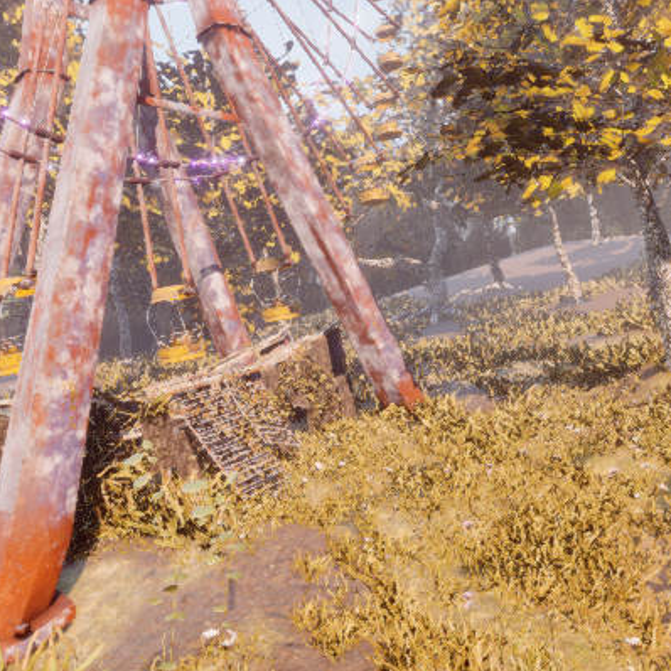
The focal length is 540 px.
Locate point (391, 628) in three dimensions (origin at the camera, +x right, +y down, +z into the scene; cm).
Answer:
(77, 430, 903)

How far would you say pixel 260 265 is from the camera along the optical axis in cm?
2278

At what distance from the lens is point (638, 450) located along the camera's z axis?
14285mm

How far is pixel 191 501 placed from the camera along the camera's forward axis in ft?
42.8

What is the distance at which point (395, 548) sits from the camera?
41.3 ft

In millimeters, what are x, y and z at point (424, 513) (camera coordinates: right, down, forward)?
(1911, 3913, 13345)

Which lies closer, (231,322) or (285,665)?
(285,665)

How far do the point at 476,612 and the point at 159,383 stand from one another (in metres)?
13.7

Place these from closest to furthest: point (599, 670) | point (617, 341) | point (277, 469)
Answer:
point (599, 670) → point (277, 469) → point (617, 341)

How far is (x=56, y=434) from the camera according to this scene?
10918mm

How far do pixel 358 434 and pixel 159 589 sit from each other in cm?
979

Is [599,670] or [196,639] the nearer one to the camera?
[599,670]

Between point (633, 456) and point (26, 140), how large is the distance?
19.5 meters

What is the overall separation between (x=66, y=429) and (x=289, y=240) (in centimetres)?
3733

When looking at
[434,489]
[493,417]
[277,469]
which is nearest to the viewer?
[434,489]

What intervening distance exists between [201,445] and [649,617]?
39.0ft

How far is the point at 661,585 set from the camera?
33.2 ft

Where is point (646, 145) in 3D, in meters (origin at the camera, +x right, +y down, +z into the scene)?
(8.60, -5.40, 15.45)

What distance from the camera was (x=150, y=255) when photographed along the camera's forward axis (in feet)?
63.7

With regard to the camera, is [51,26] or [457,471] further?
[51,26]

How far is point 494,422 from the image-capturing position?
680 inches

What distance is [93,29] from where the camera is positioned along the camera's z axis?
1387cm

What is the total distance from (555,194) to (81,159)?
14273mm
